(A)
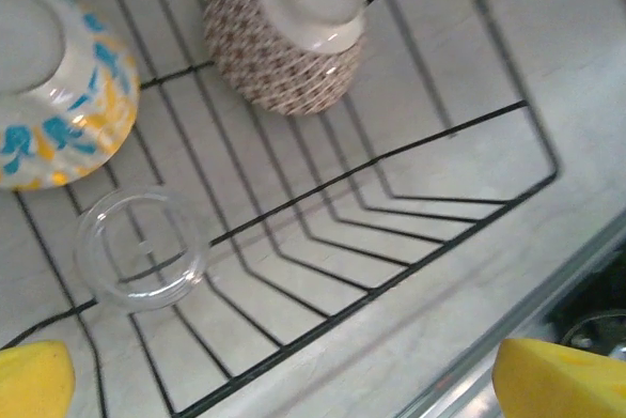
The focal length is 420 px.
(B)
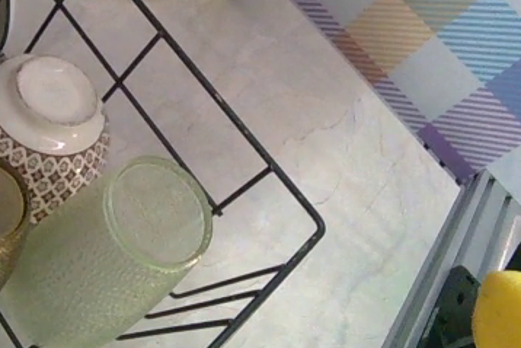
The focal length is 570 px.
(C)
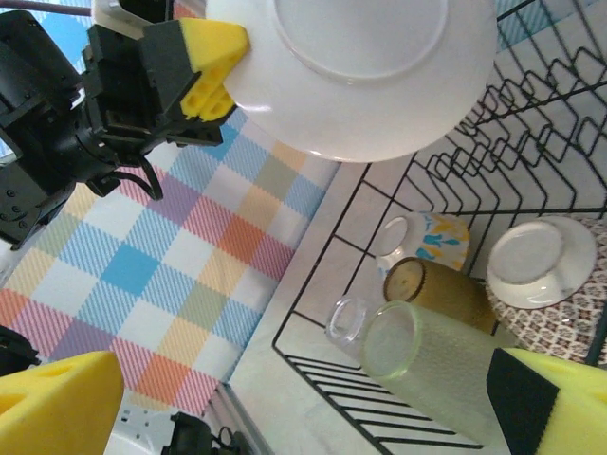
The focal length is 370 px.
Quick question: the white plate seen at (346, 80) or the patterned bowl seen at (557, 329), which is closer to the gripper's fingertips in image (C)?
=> The white plate.
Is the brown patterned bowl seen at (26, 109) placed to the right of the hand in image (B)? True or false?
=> False.
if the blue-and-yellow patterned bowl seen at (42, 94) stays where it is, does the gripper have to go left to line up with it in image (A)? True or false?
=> True.
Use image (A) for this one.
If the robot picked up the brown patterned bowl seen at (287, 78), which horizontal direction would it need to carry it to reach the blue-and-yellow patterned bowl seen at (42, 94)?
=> Left.
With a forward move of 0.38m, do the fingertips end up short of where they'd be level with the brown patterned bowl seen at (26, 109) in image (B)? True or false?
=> False.
